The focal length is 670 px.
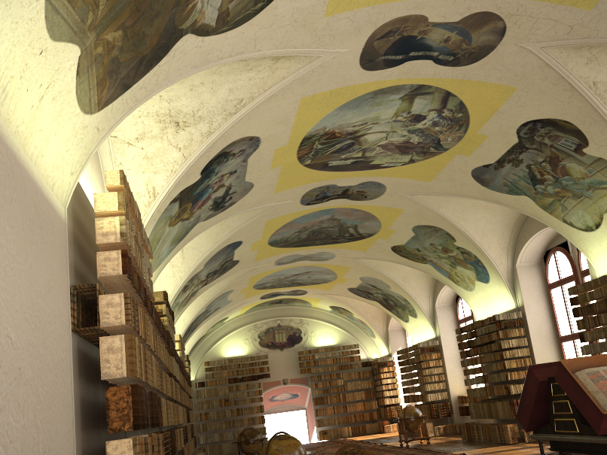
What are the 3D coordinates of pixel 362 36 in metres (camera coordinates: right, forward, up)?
(0.94, 10.61, 3.03)

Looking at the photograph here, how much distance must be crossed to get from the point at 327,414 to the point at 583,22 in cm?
2825

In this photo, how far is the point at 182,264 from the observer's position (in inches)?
747

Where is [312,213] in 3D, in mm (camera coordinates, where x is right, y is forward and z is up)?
(289, 20338, 412)

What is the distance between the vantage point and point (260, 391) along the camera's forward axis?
35282 millimetres

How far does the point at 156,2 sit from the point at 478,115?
8837 mm

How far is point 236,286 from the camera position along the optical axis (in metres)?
27.8

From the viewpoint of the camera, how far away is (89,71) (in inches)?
254

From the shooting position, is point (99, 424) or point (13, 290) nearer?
point (13, 290)

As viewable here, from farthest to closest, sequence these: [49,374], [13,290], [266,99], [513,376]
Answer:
[513,376] → [266,99] → [49,374] → [13,290]

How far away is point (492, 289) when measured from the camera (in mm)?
21899

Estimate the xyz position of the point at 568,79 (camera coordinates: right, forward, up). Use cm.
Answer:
(484, 1211, 270)

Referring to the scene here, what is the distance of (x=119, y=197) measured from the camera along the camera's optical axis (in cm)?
774

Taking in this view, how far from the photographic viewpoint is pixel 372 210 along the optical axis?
809 inches

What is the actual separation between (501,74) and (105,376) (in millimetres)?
8951

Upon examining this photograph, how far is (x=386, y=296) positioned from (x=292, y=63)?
20640 millimetres

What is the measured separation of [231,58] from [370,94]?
4.27 m

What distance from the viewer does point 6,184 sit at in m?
4.94

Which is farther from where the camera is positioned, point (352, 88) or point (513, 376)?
point (513, 376)

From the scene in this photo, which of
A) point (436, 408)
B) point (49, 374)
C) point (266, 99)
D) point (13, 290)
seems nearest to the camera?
point (13, 290)

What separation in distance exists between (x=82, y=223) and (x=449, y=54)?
6.90 m

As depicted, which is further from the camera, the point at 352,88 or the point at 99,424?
the point at 352,88

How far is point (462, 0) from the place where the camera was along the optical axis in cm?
1016
